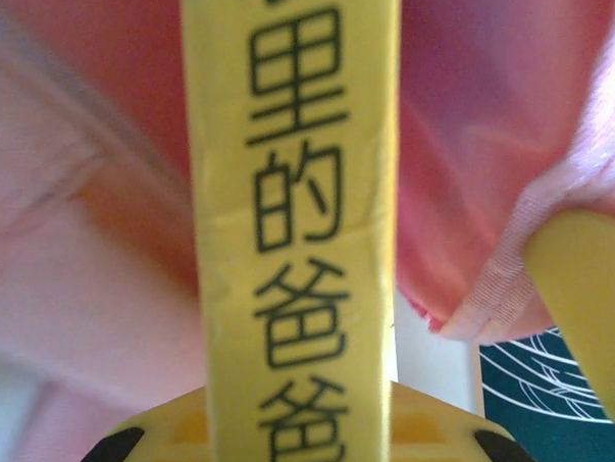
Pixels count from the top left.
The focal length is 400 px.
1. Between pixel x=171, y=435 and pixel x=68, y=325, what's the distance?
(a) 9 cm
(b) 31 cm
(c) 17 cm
(a)
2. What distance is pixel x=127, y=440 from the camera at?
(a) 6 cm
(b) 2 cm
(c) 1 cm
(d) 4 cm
(a)
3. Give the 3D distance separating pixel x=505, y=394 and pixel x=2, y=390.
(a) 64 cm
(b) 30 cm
(a)
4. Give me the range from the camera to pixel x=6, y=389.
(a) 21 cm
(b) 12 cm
(b)
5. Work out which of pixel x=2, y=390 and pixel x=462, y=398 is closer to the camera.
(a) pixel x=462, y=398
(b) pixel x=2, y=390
(b)
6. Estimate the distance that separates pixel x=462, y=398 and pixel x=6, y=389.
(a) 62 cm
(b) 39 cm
(a)
